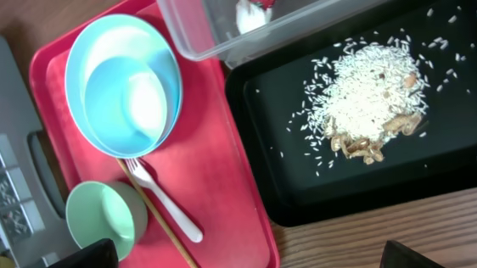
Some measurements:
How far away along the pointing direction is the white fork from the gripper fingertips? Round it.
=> about 10 in
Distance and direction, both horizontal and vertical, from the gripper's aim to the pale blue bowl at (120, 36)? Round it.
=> 7 in left, 2 in up
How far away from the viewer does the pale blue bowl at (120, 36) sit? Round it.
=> about 14 in
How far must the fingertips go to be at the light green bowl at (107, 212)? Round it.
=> about 16 in
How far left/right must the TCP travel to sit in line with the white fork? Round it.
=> 6 in left
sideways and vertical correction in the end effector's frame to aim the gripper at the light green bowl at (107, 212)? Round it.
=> 9 in left, 7 in down
